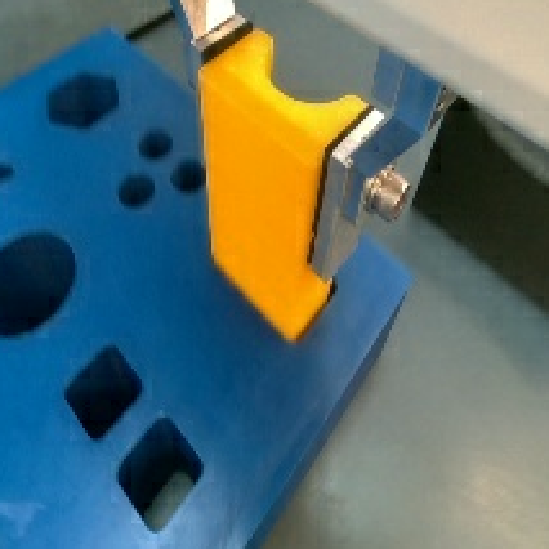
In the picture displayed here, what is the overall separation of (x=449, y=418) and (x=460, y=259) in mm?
81

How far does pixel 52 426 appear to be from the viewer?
13.6cm

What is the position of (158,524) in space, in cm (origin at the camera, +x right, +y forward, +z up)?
(-4.8, 16.3, -7.8)

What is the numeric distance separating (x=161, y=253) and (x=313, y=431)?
0.086 meters

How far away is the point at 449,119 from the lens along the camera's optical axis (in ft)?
0.734

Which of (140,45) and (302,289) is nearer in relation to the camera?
(302,289)

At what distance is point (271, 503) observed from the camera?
0.427 ft

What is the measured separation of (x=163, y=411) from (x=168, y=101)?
13.8cm

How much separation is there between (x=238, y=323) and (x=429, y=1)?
113mm

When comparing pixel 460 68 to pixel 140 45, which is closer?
pixel 460 68

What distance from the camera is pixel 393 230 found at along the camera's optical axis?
256mm

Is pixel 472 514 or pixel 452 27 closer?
pixel 452 27

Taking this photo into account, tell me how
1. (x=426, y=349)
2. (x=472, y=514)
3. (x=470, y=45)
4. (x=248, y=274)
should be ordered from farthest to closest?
1. (x=426, y=349)
2. (x=472, y=514)
3. (x=248, y=274)
4. (x=470, y=45)

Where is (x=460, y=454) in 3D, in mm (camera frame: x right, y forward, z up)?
(87, 193, -63)

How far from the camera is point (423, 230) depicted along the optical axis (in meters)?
0.258

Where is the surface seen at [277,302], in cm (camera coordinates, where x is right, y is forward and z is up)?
(0.1, 15.1, -0.8)

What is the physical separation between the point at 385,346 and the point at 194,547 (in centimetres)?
13.1

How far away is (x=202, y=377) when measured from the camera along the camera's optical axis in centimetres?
14.9

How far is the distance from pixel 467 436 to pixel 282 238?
0.131 m

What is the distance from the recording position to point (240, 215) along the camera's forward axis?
0.140 meters

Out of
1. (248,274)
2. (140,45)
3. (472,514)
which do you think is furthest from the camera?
(140,45)

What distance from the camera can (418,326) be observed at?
0.225 metres

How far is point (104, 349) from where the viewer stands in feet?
0.498
